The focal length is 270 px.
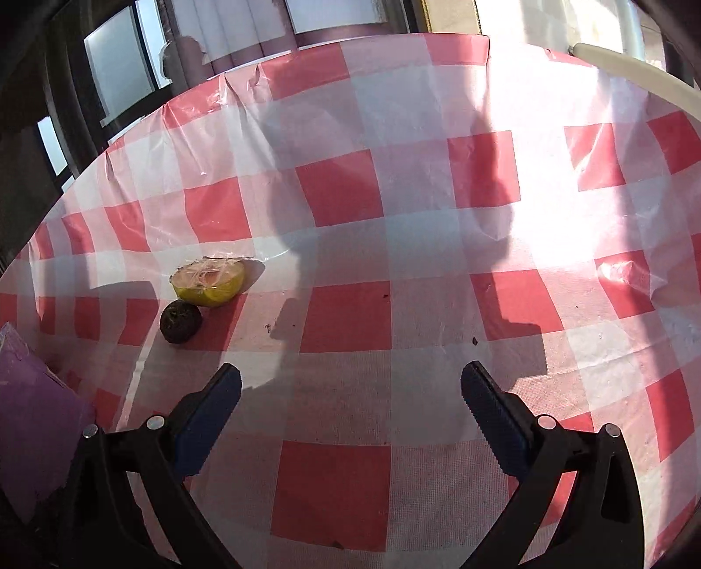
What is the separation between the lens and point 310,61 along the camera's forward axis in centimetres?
13.1

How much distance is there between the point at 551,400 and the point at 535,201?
0.143m

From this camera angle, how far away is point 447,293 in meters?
0.171

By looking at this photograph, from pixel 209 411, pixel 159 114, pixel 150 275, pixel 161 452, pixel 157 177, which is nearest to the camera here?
pixel 161 452

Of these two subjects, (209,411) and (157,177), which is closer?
(209,411)

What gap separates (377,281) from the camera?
19.0 cm

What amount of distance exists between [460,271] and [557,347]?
0.086 metres

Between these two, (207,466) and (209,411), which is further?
(207,466)

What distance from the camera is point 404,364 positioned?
5.64 inches

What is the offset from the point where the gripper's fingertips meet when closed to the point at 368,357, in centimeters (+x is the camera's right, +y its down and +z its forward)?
(0.8, 0.1, 2.2)

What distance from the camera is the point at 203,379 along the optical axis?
160 mm

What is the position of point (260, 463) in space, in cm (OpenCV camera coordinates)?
(-4.9, 9.1, 11.7)

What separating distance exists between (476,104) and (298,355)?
0.208 m

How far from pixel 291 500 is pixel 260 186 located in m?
0.206

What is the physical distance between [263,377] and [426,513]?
11.9cm

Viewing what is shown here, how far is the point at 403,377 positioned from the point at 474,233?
0.400ft

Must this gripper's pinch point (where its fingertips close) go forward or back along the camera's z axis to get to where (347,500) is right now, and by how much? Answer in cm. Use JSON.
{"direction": "back", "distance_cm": 3.1}

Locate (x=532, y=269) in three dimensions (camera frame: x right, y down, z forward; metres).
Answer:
(0.132, -0.016, 0.167)

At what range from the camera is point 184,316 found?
0.182 meters

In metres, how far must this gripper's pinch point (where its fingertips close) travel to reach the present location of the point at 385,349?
0.030

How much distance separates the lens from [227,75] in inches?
5.13

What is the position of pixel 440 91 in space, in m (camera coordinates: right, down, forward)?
(0.060, -0.136, 0.140)

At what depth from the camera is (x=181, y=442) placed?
2.24 inches

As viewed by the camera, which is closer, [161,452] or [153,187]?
[161,452]

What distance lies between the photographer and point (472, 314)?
0.508ft

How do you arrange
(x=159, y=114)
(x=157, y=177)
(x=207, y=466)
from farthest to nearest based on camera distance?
1. (x=157, y=177)
2. (x=159, y=114)
3. (x=207, y=466)

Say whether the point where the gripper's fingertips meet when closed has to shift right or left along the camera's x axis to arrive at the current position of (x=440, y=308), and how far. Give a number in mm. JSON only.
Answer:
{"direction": "right", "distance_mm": 54}
